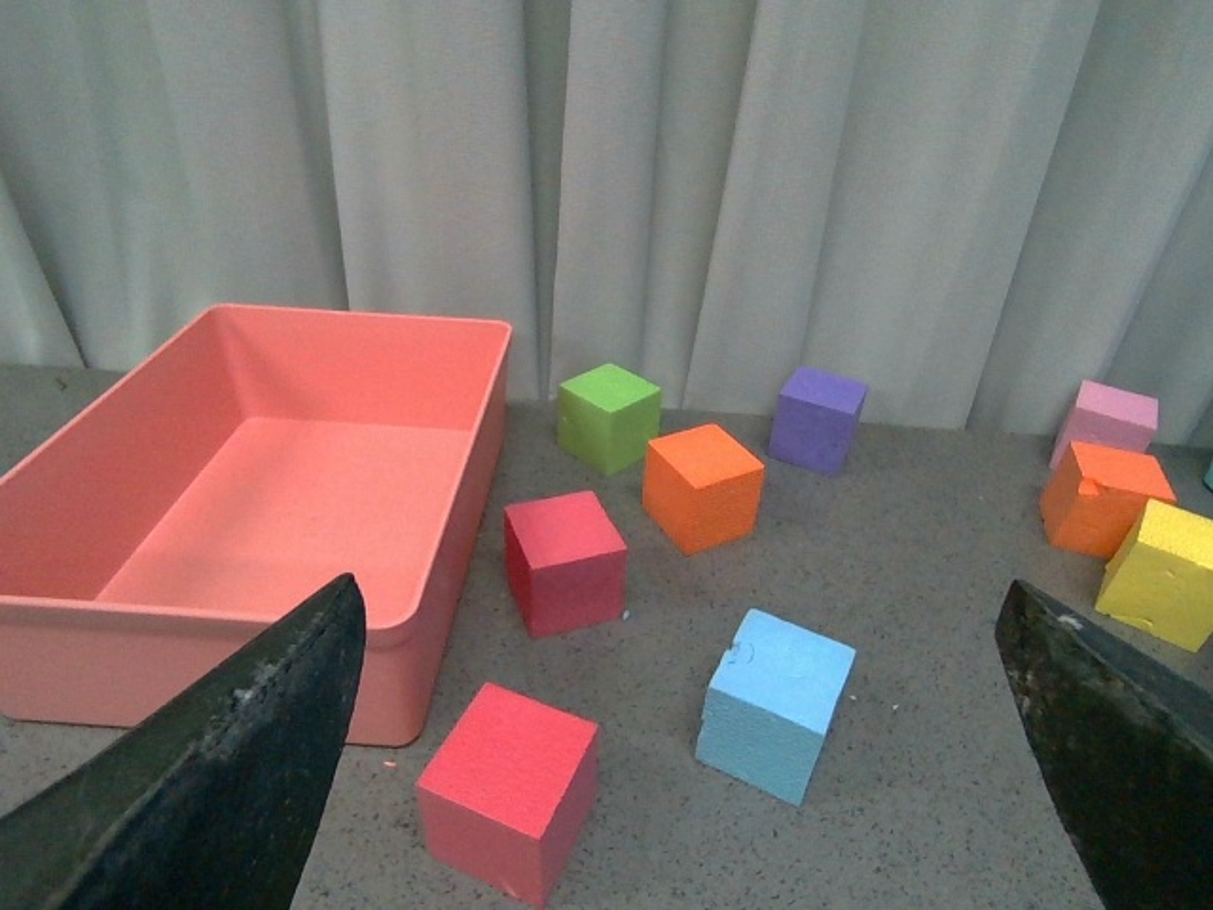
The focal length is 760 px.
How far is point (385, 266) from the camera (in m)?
0.651
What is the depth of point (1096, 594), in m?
0.523
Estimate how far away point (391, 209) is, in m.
0.622
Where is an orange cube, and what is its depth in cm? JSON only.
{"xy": [1102, 488], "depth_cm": 53.1}
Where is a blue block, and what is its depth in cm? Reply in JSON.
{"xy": [778, 683], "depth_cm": 36.7}
